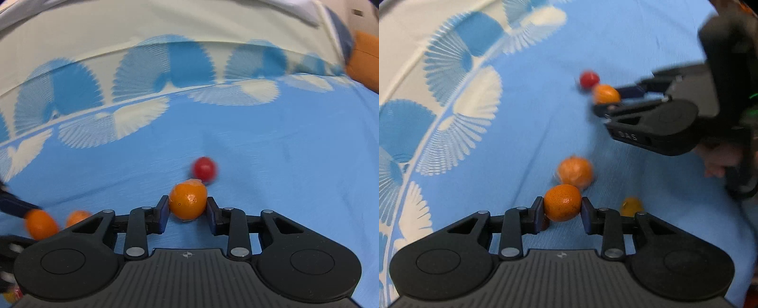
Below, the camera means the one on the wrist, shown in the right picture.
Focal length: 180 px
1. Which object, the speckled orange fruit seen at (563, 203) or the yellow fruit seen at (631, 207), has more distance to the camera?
The yellow fruit
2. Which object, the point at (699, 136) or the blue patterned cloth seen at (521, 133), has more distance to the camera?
The blue patterned cloth seen at (521, 133)
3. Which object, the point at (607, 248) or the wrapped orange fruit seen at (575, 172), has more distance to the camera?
The wrapped orange fruit seen at (575, 172)
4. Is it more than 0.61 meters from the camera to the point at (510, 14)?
No
